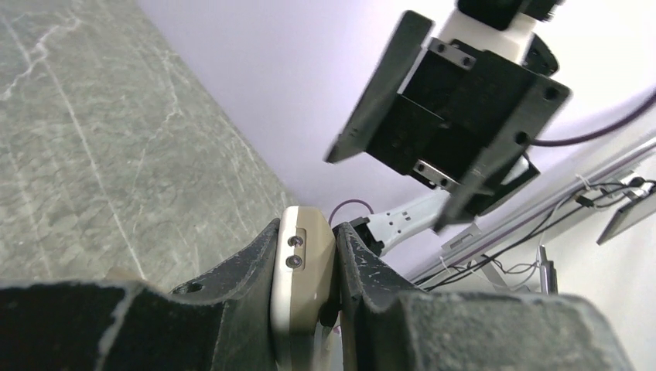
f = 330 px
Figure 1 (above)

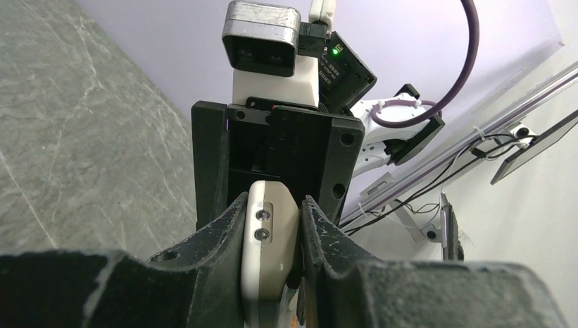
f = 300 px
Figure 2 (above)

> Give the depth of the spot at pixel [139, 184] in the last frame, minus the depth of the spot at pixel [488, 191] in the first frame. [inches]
10.7 inches.
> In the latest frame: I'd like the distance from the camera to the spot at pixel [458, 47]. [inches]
29.3 inches.
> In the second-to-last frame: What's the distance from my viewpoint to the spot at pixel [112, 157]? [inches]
15.8 inches.
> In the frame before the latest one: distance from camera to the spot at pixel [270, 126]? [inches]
32.0 inches.
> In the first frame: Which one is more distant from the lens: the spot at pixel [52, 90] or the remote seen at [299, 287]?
The spot at pixel [52, 90].
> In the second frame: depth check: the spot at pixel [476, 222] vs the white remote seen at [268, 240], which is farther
The spot at pixel [476, 222].
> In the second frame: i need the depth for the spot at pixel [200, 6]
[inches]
27.8 inches.
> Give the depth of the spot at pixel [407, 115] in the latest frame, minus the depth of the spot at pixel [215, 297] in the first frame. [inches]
14.8 inches.
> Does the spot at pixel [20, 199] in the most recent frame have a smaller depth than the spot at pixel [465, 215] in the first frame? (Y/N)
N.
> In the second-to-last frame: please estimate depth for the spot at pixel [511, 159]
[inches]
7.8 inches.
